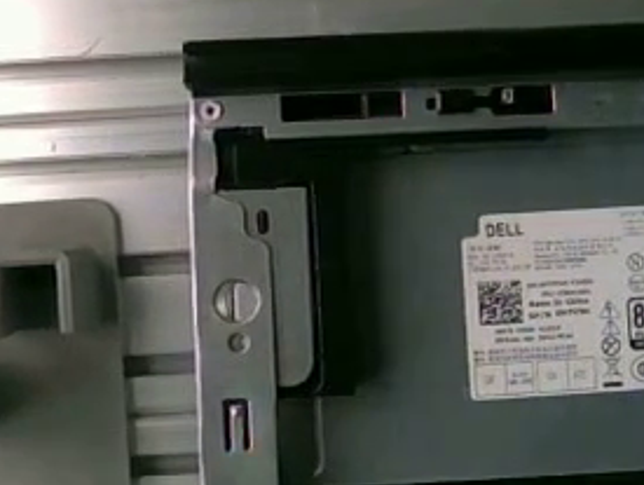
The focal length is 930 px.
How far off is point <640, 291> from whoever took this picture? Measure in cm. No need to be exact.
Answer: 22 centimetres
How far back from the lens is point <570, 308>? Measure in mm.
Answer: 215 millimetres
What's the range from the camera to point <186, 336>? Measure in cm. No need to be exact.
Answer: 37 centimetres
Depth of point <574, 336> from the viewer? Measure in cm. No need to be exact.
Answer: 22 centimetres
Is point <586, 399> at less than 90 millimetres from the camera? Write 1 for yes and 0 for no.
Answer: 0
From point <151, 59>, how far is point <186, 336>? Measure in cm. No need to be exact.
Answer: 11 centimetres
